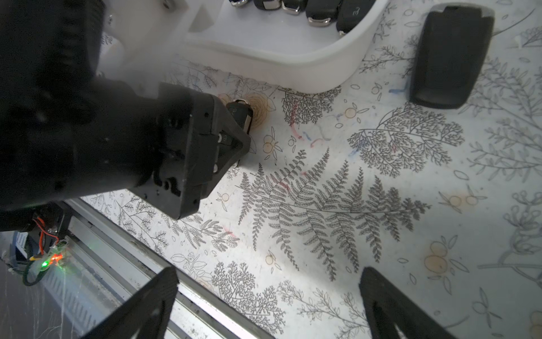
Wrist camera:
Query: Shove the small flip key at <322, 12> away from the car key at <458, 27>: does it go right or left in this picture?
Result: left
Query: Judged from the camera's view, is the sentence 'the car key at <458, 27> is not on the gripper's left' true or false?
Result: true
